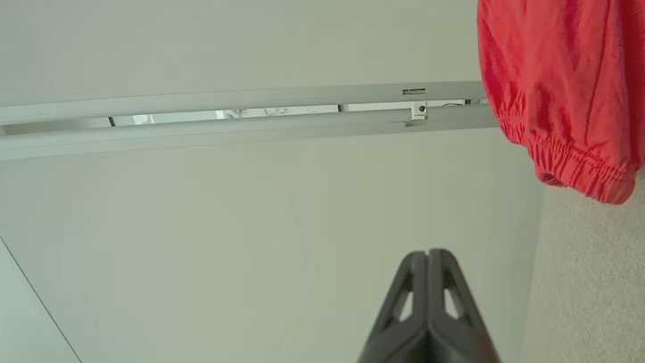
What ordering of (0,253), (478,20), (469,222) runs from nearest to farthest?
(478,20), (469,222), (0,253)

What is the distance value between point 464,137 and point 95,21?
55.4cm

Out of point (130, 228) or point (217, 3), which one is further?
point (130, 228)

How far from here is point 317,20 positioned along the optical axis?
0.661 m

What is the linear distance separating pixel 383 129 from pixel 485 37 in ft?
1.434

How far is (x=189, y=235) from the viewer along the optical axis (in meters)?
0.844

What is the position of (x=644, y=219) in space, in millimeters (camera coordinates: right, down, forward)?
(182, 20, 221)

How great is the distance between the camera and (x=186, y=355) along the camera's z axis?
987 millimetres

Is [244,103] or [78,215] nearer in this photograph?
[244,103]

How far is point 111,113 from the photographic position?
73.2 centimetres

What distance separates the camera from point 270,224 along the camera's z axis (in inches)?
31.97

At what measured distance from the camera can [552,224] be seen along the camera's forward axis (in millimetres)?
386

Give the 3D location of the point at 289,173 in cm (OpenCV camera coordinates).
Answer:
(-5.1, -1.2, 76.4)

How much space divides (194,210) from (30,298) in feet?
1.331

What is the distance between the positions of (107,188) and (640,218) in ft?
2.605

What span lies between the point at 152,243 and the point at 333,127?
0.399m

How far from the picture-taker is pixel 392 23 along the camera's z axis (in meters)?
0.647

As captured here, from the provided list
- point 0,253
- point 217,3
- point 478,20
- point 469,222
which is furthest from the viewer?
point 0,253

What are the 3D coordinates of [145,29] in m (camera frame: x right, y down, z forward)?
(-0.238, -0.207, 0.691)

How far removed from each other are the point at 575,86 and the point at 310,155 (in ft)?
1.940

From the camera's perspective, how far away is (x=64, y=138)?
0.760 m

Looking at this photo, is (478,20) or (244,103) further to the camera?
(244,103)

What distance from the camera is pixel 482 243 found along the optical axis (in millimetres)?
788
